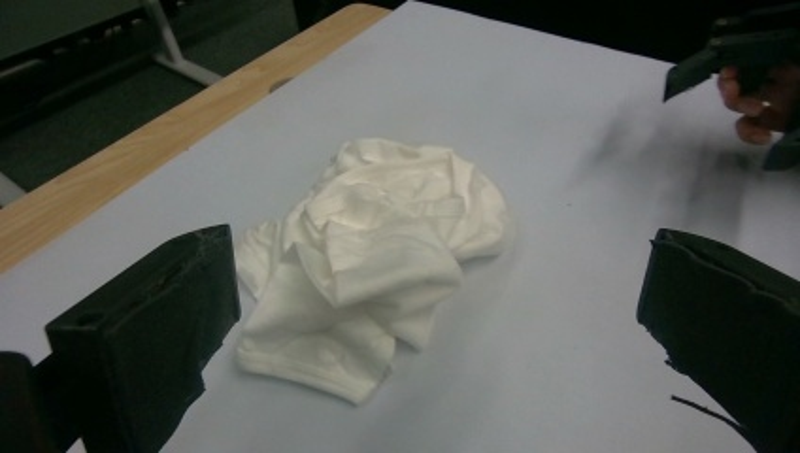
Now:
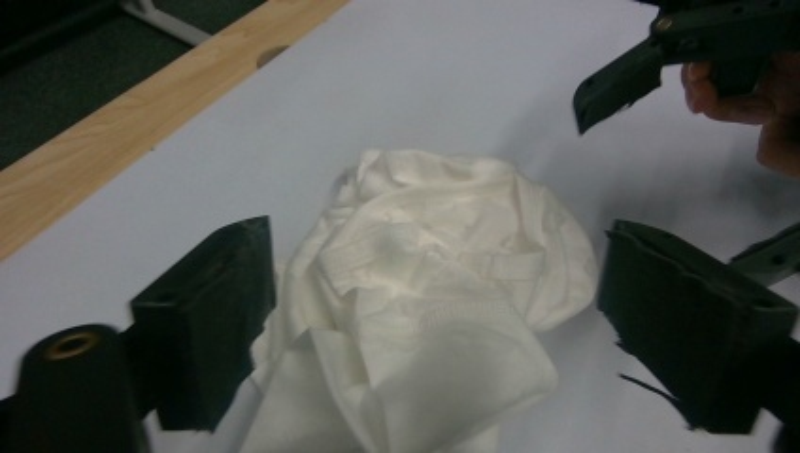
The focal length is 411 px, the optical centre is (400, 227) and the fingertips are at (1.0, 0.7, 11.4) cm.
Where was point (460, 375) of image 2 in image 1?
[390, 262]
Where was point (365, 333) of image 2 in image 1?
[331, 244]
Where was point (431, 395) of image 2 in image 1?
[372, 275]
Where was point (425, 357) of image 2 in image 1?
[371, 258]
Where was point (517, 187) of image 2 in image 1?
[452, 163]
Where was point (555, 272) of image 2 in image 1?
[473, 217]
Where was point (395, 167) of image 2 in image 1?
[363, 150]
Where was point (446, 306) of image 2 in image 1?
[388, 229]
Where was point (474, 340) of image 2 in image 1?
[404, 245]
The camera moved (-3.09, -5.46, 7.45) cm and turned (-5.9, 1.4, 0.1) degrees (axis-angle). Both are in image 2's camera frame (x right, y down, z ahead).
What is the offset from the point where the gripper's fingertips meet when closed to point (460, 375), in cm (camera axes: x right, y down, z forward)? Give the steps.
In image 1: (390, 262)
Lens distortion: small
Corrected for the turn = (390, 262) rotated by (5.9, -1.4, -0.1) degrees = (380, 220)
Shift in y = 220 - 375 = -155 px
Pixels from centre = 220 - 227 = -7 px
Depth = (focal length · move down - pixels from centre · move ahead) / shift = (411 · (-5.46) - (-7) · 7.45) / (-155) = (-2244.06 - (-52.15)) / (-155) = -2191.91 / (-155) = 14.1 cm
Right of the camera = (x - centre x) · depth / focal length = (460 - 400) · 14.1 / 411 = 2.1 cm
Down from the camera = (y - centre y) · depth / focal length = (375 - 227) · 14.1 / 411 = 5.1 cm
Offset = (right, down, depth) - fingertips = (2.1, 5.1, 14.1) - (1.0, 0.7, 11.4) = (1.1, 4.4, 2.7) cm
If I closed now, would that point be between the fingertips? no
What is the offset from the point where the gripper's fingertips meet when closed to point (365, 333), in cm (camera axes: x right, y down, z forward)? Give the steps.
In image 1: (331, 244)
Lens distortion: small
Corrected for the turn = (331, 244) rotated by (5.9, -1.4, -0.1) degrees = (321, 202)
Shift in y = 202 - 333 = -131 px
Pixels from centre = 202 - 227 = -25 px
Depth = (focal length · move down - pixels from centre · move ahead) / shift = (411 · (-5.46) - (-25) · 7.45) / (-131) = (-2244.06 - (-186.25)) / (-131) = -2057.81 / (-131) = 15.7 cm
Right of the camera = (x - centre x) · depth / focal length = (365 - 400) · 15.7 / 411 = -1.3 cm
Down from the camera = (y - centre y) · depth / focal length = (333 - 227) · 15.7 / 411 = 4.0 cm
Offset = (right, down, depth) - fingertips = (-1.3, 4.0, 15.7) - (1.0, 0.7, 11.4) = (-2.3, 3.3, 4.3) cm
If I closed now, would that point be between the fingertips? no
